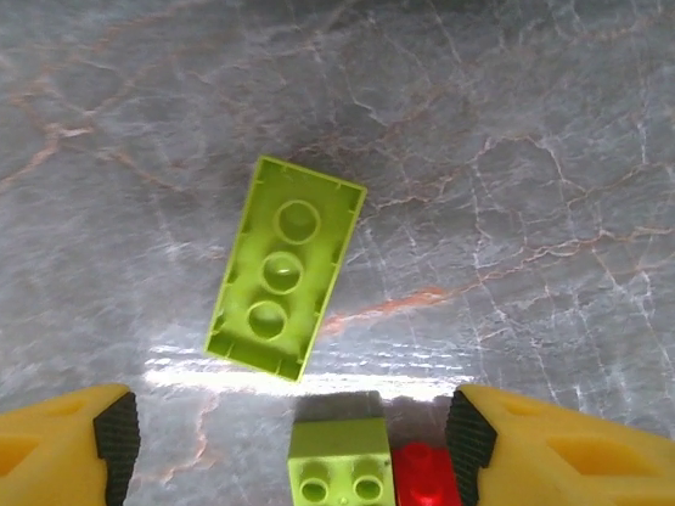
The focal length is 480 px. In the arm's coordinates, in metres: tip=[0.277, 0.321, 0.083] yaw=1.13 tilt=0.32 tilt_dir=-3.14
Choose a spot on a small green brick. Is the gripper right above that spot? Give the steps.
Small green brick: at (341, 474)
Going straight down, the gripper lands at: (316, 316)
Offset right in the picture ≈ 0.008 m
Offset up in the picture ≈ -0.048 m
Picture right, in the arm's axes = (cos(yaw), sin(yaw)) = (cos(1.13), sin(1.13)) = (0.427, 0.904)
Picture up, in the arm's axes = (-sin(yaw), cos(yaw)) = (-0.904, 0.427)
Move = offset right × picture right + offset up × picture up = 0.008 × (0.427, 0.904) + (-0.048) × (-0.904, 0.427) = (0.047, -0.013) m
New position = tip + move = (0.277, 0.321) + (0.047, -0.013) = (0.324, 0.308) m
Length of the move = √(0.047² + (-0.013)²) = 0.049 m
Lined up (within 0.02 m)? 0.049 ≥ 0.02, so no
